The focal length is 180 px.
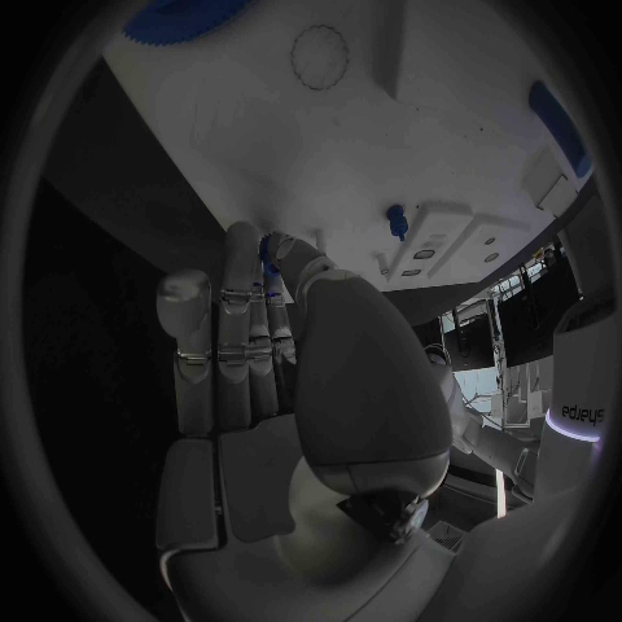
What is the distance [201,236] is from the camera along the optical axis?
0.131 metres

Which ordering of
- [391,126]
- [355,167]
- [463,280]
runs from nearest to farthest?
[391,126], [355,167], [463,280]

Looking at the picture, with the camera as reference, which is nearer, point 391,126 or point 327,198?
point 391,126

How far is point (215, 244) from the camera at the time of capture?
0.470ft

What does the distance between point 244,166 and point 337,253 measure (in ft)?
0.361

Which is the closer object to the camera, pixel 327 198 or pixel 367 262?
pixel 327 198

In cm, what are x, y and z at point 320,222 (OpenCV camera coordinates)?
(1.1, -5.4, 12.8)

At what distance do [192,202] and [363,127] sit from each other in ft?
0.375

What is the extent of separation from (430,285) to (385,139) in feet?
0.819

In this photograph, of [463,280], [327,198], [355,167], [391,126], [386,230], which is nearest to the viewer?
[391,126]

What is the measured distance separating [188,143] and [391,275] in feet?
0.715

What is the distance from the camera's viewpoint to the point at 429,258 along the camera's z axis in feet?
0.534

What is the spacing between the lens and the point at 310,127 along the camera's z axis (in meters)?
0.067

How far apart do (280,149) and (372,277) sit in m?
0.176

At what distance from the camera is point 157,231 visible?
0.369ft

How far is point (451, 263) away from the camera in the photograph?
17.3cm

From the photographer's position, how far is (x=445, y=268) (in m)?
0.186

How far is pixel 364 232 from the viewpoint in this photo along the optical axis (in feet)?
0.463

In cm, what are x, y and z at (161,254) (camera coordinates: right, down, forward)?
(-15.2, -4.6, 14.1)

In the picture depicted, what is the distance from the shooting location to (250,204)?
10.6 cm

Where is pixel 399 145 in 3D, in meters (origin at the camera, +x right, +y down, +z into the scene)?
(0.052, -0.073, 0.072)

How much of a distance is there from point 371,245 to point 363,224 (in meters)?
0.030
